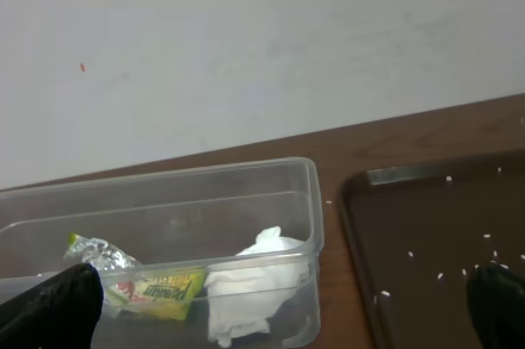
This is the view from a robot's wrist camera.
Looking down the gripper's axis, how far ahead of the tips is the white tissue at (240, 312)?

Close to 11.8 cm.

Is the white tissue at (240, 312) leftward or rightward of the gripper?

Easy: left.

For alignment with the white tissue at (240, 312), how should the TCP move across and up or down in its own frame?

Move 3.1 cm to the left and 14.8 cm down.

